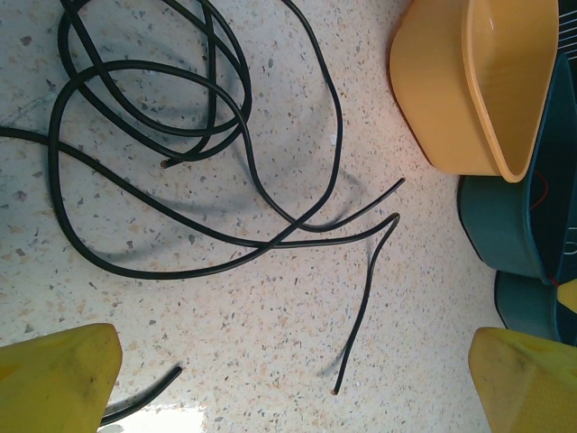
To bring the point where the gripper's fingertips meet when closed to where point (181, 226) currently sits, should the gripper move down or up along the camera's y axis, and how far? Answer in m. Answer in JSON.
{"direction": "up", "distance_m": 0.029}

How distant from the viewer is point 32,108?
0.399 feet

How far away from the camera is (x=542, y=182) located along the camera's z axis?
459 millimetres

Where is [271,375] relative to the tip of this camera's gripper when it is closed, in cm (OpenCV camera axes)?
(-1.1, 5.6, 10.4)

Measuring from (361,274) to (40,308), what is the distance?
192 mm

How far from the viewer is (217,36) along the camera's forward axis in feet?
0.556

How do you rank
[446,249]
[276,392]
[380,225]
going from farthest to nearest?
[446,249], [380,225], [276,392]

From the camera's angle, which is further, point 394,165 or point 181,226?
point 394,165

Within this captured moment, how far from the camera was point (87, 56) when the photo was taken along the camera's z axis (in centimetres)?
13.2

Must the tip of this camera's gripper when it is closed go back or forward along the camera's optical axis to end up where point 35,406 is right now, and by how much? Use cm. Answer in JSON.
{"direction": "back", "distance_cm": 2.7}

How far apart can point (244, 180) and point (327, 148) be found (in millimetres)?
68

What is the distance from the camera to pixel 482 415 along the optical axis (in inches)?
16.72

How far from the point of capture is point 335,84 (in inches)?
9.02

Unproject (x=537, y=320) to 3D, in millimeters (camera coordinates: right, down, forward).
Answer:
(291, 122, 404)

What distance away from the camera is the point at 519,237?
1.055 ft

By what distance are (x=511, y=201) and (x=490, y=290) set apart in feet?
0.564

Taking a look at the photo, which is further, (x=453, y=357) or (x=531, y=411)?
(x=453, y=357)

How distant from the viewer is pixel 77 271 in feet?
0.433

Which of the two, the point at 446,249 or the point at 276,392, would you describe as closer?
the point at 276,392

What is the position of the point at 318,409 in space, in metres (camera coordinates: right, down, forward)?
(0.020, 0.124, 0.225)

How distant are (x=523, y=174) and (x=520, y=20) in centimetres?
20.4

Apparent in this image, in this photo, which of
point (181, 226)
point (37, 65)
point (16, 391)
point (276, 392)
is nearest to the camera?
point (16, 391)

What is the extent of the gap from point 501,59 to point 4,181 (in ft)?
1.516

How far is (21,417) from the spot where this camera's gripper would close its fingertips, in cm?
5.8

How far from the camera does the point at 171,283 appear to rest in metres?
0.157

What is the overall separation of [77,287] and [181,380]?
0.211ft

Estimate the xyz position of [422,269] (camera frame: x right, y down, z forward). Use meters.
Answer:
(0.120, 0.048, 0.314)
